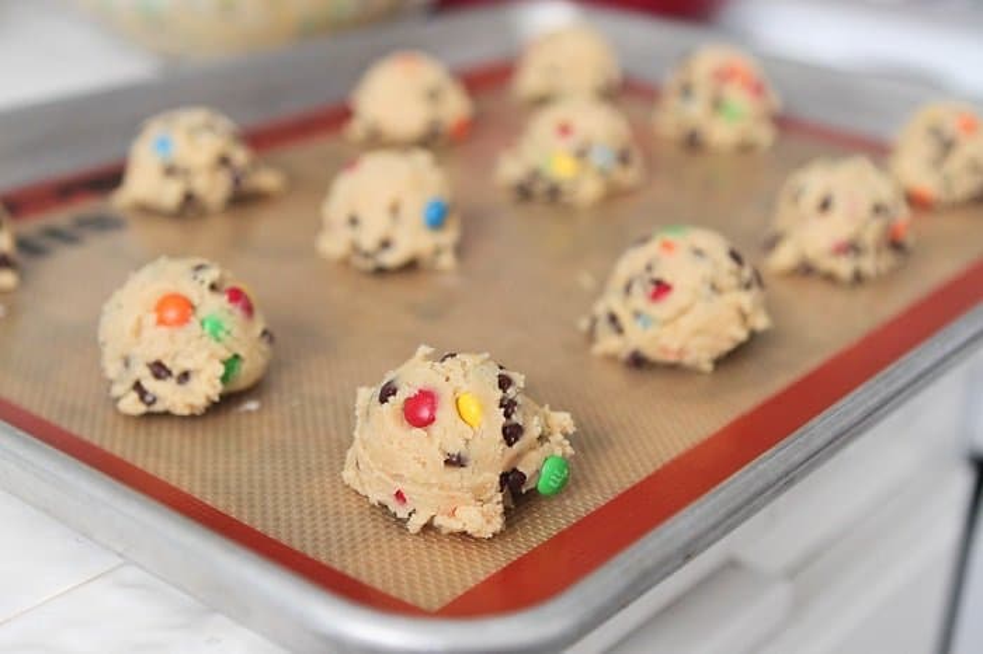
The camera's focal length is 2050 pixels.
Tell me the distance between the camera and the raw cookie dough at column 454, row 442. A rough figure will do. Answer: Approximately 0.46 metres.
Please tell me the depth of pixel column 667, row 292 as seen from the camera. A rough figure will do. Answer: Approximately 0.54 metres.
Tell me if pixel column 9, row 389 is farther away than pixel column 785, row 226. (Y/N) Answer: N.
Judge whether pixel column 617, row 341 lies more than 0.4 metres away from the camera. (Y/N) Answer: Y.
Measure the raw cookie dough at column 454, row 442 to pixel column 617, row 341, straight line. A rough figure will do. Answer: Approximately 0.10 metres.
Based on this photo, what's the distance between pixel column 785, row 226 and pixel column 667, row 292? A rough figure will do. Answer: Approximately 0.08 metres.
